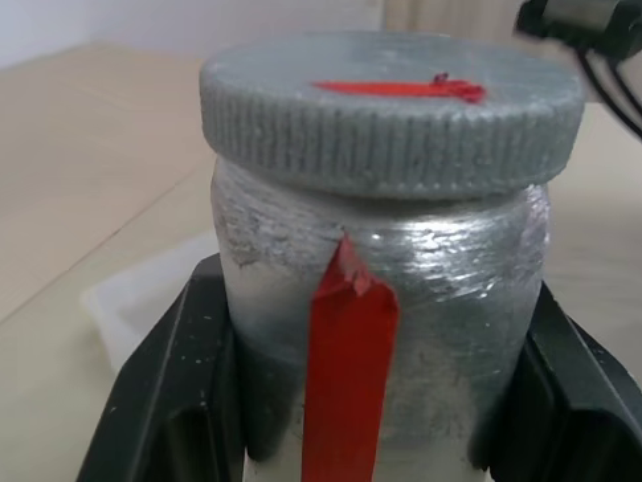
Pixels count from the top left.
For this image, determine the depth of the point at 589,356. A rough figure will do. 67 mm
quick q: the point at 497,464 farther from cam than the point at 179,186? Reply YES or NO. NO
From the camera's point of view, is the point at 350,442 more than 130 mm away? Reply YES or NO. NO
